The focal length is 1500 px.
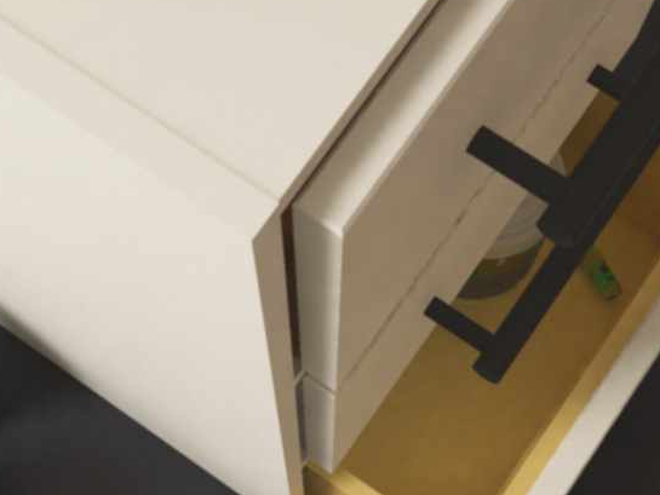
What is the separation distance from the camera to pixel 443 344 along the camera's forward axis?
77.4 cm

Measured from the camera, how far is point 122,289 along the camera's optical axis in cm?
42.5

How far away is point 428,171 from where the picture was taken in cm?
34.1

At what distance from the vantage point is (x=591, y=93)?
2.018ft

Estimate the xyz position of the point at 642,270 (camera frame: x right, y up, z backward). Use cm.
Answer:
(16.2, -1.2, -78.6)

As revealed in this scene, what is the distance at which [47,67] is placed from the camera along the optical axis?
289 millimetres

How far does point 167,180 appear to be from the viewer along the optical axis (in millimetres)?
282

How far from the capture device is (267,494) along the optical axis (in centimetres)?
67.4

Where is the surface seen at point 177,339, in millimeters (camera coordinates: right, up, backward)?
(-45, -27, -441)

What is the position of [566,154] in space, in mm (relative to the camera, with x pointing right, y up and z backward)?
(120, 47, -768)

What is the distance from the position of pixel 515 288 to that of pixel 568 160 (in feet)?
0.233

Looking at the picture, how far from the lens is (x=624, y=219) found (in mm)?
794

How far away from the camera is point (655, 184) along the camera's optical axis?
73.4 cm
